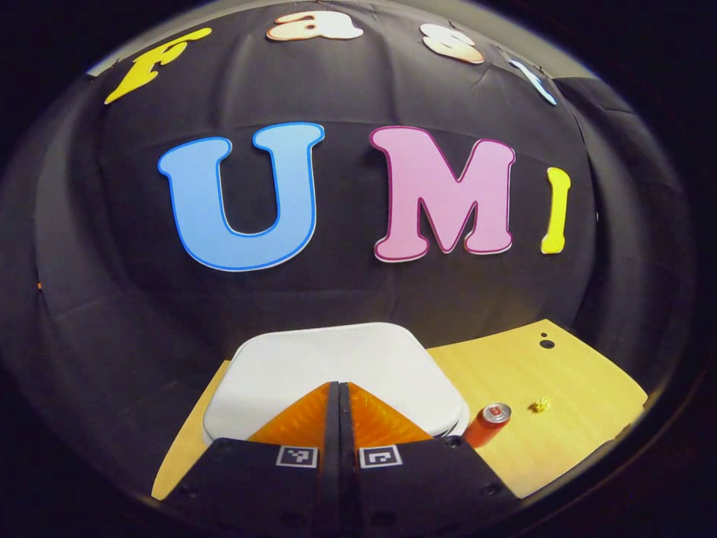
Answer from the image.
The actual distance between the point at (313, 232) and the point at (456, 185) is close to 32.0 cm.
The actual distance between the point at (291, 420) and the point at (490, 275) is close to 60.3 cm.
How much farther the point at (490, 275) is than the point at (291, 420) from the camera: 46.5 cm.
